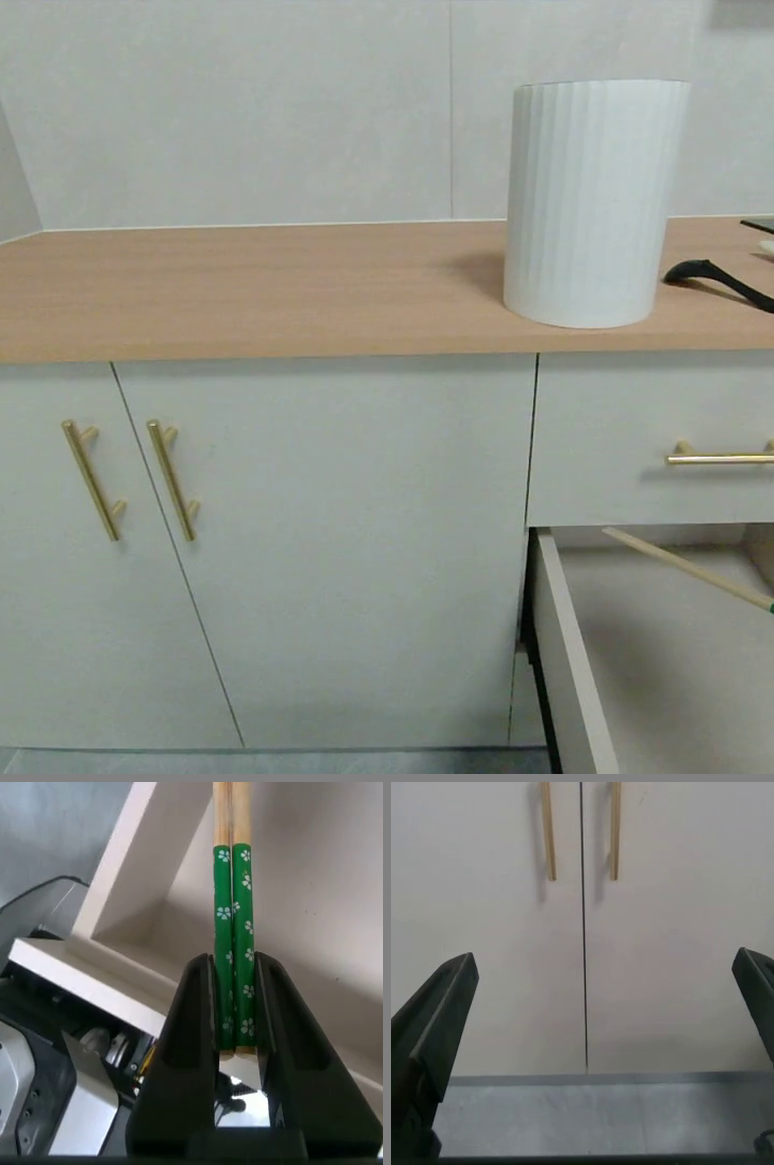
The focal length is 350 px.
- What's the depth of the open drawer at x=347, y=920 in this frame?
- roughly 36.9 centimeters
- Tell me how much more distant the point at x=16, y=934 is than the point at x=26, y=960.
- roughly 35.7 centimeters
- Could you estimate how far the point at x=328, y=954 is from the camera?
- roughly 37.7 centimeters
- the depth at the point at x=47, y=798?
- roughly 80.2 centimeters
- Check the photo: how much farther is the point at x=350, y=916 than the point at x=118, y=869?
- roughly 10.3 centimeters
